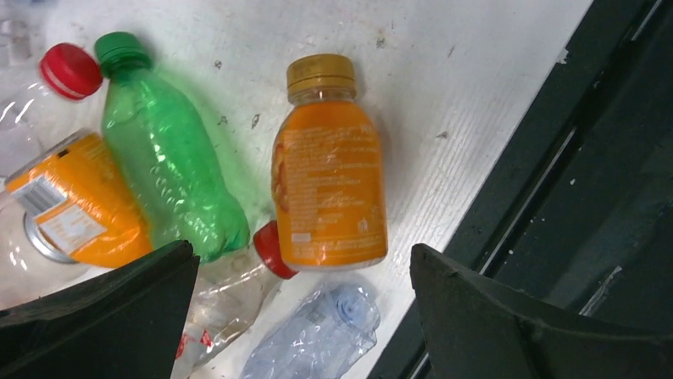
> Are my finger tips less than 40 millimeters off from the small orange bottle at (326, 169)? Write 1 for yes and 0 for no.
0
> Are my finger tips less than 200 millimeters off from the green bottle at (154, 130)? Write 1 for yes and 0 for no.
1
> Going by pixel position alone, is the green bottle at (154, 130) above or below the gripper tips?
above
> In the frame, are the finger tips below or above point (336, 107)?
below
